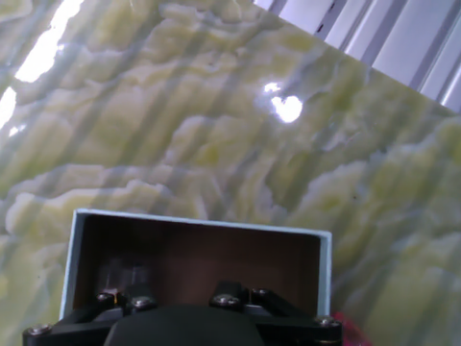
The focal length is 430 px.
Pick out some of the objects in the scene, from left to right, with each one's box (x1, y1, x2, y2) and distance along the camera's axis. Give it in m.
open cardboard box: [61, 210, 331, 319], 0.307 m
clear plastic object: [97, 259, 148, 294], 0.280 m

